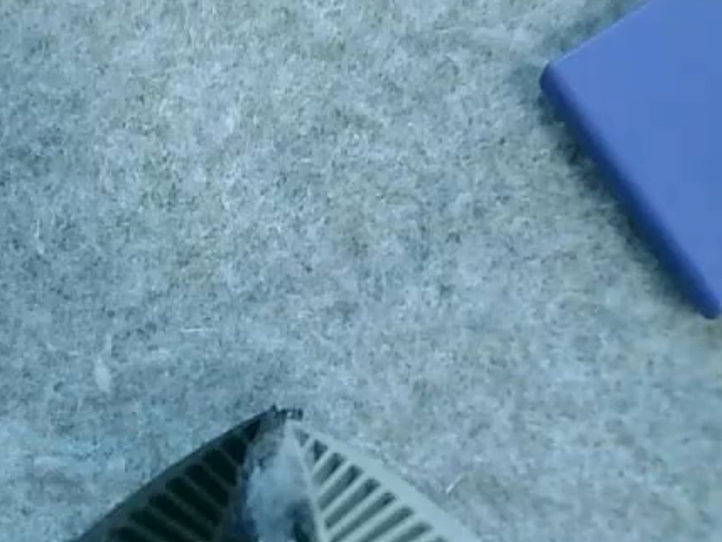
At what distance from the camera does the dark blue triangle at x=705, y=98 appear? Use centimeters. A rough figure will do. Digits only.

12

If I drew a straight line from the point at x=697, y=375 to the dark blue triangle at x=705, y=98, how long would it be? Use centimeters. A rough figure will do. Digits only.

4

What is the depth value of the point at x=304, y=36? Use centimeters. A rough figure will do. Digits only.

14

